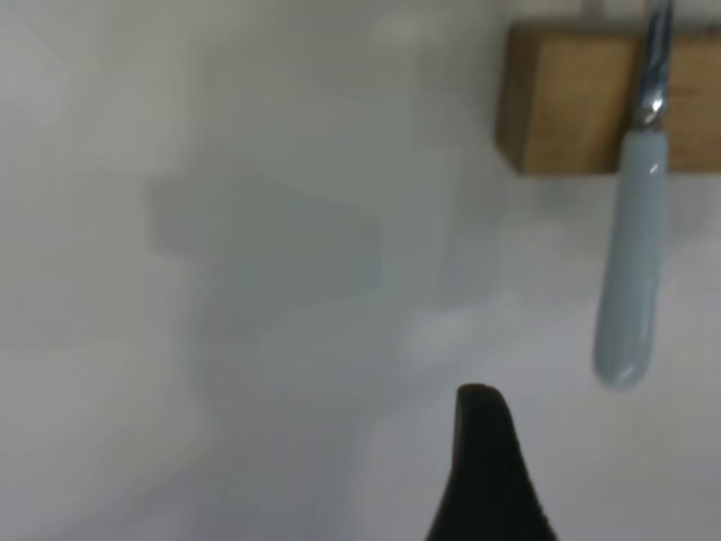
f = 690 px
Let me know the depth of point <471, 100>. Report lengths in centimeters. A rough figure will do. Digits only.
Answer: 19
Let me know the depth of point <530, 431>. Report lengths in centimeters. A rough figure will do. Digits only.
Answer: 23
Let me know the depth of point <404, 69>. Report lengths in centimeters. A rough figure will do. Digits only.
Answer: 18
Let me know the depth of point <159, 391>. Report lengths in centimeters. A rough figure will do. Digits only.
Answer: 22
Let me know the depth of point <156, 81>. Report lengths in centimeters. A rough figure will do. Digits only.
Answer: 18
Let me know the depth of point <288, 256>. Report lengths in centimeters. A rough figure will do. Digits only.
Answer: 20
